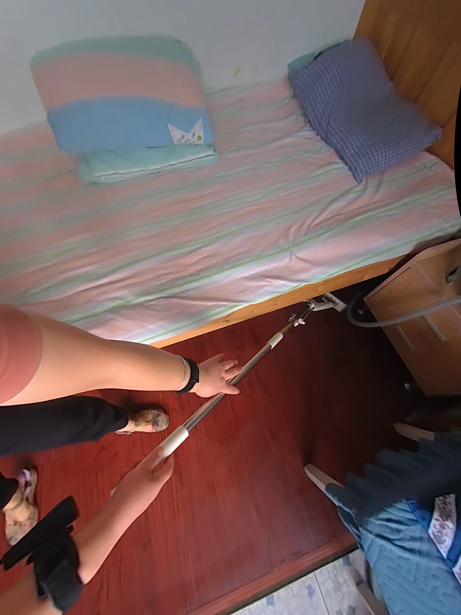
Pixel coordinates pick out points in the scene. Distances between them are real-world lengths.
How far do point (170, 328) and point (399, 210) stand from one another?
1.01 m

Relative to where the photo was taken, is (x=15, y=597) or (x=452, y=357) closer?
(x=15, y=597)

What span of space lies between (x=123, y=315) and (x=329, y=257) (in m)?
0.75

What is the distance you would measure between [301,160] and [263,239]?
1.795 feet

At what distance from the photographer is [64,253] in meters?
0.82

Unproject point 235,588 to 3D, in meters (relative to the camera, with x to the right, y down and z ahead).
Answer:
(0.019, 1.007, 0.753)

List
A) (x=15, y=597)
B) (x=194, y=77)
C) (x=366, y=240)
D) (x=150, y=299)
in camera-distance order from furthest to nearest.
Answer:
1. (x=194, y=77)
2. (x=366, y=240)
3. (x=150, y=299)
4. (x=15, y=597)

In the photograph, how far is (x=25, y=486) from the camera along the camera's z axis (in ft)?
2.75

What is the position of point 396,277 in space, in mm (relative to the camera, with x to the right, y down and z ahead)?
(708, -128, 898)

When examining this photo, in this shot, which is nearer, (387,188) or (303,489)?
(303,489)

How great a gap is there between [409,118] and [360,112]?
0.21m

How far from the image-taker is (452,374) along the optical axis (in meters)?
0.79

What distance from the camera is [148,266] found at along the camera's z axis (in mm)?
771

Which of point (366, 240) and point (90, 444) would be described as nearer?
point (366, 240)

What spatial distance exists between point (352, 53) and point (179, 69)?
2.992 ft

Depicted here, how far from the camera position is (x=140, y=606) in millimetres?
724

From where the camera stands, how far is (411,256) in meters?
0.83

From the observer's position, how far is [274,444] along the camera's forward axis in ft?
3.10

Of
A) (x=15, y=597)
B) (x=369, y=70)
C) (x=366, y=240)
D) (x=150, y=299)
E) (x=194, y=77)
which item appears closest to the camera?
(x=15, y=597)

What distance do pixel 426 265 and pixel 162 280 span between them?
970mm

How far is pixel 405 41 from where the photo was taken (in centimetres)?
100.5

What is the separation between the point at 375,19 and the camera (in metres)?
1.06

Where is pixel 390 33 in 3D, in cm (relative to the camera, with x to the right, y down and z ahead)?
(79.8, -136.1, 104.6)
